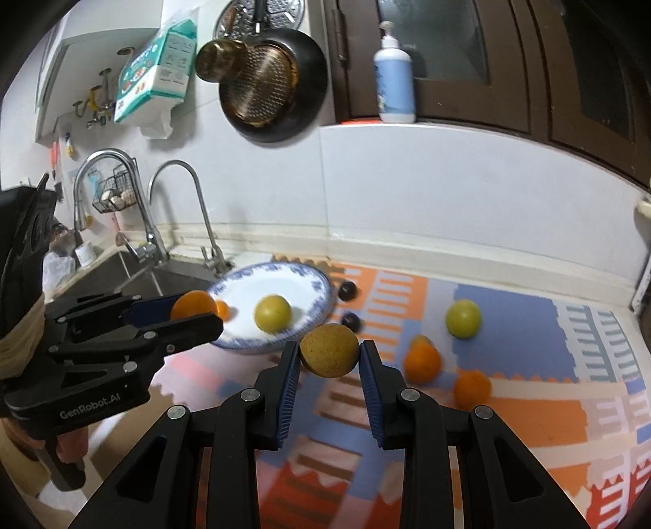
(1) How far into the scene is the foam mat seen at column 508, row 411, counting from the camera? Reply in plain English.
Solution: The foam mat seen at column 508, row 411 sits about 18.3 centimeters away.
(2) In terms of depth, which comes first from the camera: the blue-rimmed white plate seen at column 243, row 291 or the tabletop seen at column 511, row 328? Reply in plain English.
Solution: The tabletop is nearer the lens.
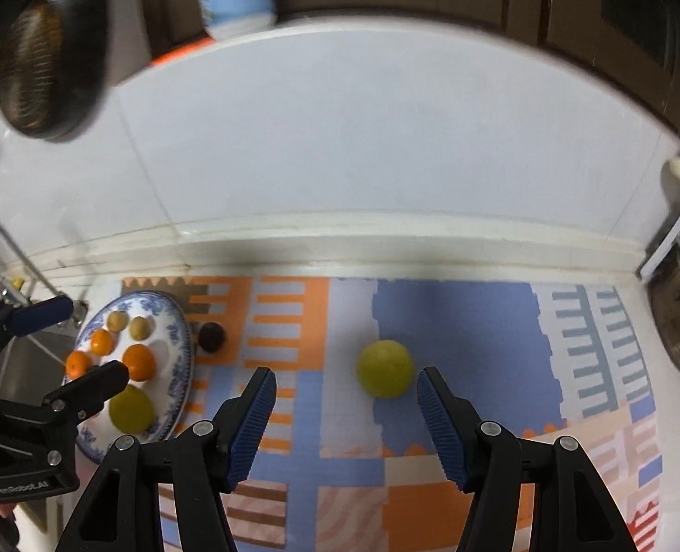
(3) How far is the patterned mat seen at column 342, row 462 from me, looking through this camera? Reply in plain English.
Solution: About 19.5 centimeters.
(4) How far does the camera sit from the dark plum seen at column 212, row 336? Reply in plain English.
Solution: The depth is 25.4 centimeters.
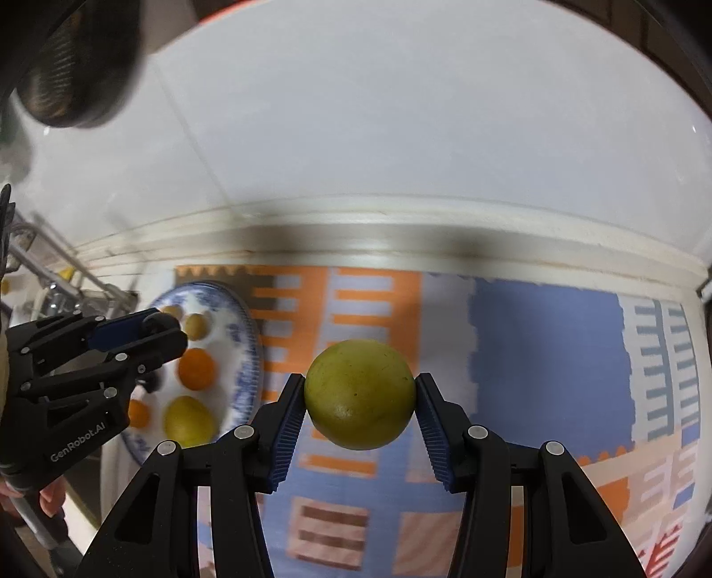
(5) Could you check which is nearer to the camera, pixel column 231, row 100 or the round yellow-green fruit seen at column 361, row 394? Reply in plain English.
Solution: Should be the round yellow-green fruit seen at column 361, row 394.
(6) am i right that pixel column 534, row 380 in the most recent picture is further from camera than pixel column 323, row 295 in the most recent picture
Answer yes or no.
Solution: No.
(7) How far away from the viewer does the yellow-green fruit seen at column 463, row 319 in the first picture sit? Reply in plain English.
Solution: Maybe 26.6 centimeters.
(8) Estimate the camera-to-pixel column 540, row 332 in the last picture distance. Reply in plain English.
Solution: It's about 20.9 centimeters away.
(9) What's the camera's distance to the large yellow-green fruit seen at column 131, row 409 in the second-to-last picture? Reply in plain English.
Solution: Estimated at 18.4 centimeters.
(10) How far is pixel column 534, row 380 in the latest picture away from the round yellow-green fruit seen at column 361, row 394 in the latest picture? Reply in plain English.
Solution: Somewhere around 17.9 centimeters.
